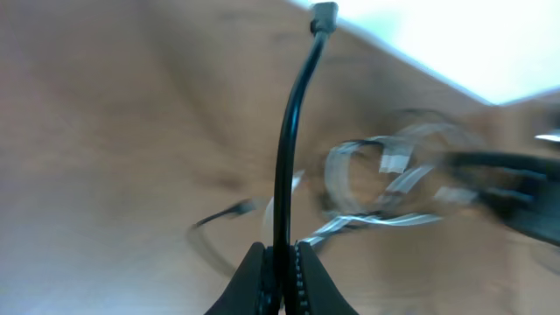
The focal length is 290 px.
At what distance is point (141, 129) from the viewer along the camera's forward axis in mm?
340

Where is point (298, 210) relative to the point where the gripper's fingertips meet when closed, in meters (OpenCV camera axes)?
(0.027, 0.048, 0.347)

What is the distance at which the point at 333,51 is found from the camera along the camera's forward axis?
554 millimetres

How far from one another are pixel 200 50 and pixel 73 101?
0.567 feet

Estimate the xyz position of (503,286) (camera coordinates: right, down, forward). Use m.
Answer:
(0.592, 0.344, 0.752)

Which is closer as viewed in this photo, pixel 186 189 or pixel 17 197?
pixel 17 197

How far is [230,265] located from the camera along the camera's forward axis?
36.8 centimetres

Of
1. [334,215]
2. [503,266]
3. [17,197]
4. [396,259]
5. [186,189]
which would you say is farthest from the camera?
[503,266]

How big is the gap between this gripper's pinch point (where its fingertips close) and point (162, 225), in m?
0.28

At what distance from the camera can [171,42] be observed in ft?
1.25

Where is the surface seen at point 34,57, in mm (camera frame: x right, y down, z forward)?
(-261, -106, 297)

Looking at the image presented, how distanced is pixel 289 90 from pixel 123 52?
24.4cm

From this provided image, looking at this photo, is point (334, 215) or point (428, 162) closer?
point (334, 215)

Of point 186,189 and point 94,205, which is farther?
point 186,189

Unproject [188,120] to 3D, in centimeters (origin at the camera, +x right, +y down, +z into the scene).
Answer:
(-12.3, -4.9, 37.4)

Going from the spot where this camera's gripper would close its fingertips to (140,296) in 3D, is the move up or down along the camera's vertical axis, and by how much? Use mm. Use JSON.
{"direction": "down", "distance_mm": 118}

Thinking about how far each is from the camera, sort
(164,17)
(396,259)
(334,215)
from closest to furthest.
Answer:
(164,17) < (334,215) < (396,259)

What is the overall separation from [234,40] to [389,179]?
1.293ft

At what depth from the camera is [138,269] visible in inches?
12.30

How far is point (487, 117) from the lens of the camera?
0.90 meters

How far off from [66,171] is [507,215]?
42.3 cm

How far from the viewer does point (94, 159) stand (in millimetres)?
309

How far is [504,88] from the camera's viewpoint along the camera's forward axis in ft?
2.60

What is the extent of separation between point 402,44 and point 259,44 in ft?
1.14

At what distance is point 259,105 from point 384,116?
0.30 m

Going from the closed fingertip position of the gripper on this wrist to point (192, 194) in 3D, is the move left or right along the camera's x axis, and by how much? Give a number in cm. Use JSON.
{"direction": "left", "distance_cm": 11.2}

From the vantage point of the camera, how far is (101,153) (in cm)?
31.3
